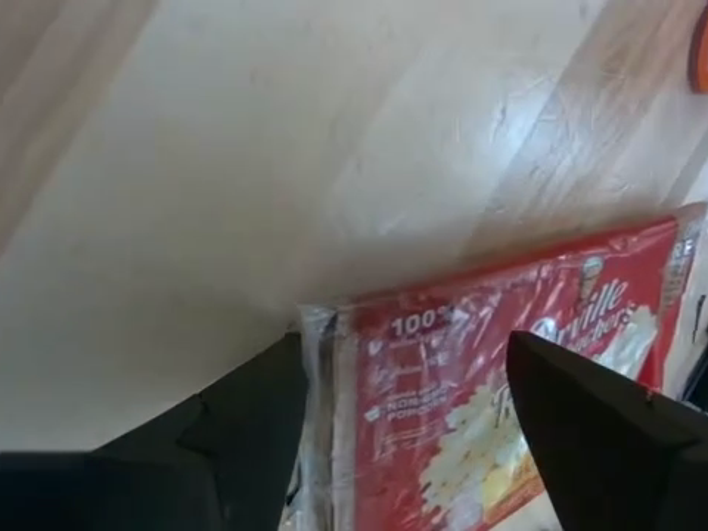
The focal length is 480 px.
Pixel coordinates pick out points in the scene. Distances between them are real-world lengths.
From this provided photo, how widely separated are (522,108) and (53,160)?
0.11 metres

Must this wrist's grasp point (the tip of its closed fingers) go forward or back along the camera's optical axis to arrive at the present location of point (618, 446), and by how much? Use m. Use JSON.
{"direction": "back", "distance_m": 0.043}

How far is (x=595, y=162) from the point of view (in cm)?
15.1

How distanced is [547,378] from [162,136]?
7.9cm

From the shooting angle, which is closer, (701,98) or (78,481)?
(78,481)

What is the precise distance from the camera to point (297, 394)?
0.305 ft

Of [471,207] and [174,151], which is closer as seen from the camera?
[174,151]

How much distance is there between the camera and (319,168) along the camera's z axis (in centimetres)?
9.8

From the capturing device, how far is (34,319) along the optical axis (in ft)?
0.26

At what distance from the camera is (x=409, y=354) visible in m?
0.11

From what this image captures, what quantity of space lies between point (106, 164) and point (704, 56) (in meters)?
0.18

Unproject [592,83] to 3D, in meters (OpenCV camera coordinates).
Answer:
(0.069, -0.053, 0.136)

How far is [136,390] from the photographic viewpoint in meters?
0.09

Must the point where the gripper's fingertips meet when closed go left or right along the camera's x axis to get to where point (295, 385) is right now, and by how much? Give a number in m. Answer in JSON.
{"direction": "left", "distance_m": 0.025}

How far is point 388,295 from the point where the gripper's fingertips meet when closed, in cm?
1.5

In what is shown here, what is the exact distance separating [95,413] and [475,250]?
0.10 meters

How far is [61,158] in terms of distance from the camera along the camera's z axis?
7.3 centimetres

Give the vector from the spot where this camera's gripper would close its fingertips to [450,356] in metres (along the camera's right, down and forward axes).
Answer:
(0.010, 0.002, 0.009)

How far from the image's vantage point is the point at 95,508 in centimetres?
3.6

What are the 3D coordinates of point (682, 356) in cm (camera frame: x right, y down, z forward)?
(18.6, 5.1, 26.1)

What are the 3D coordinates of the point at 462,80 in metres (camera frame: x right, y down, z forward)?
(0.025, -0.043, 0.110)

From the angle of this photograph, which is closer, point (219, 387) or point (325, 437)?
point (219, 387)

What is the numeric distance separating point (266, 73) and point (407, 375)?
7.1 cm

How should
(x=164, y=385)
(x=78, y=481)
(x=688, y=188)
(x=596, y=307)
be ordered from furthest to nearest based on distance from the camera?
1. (x=688, y=188)
2. (x=596, y=307)
3. (x=164, y=385)
4. (x=78, y=481)

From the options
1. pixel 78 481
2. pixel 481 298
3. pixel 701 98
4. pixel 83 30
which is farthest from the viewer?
pixel 701 98

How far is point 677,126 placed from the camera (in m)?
0.17
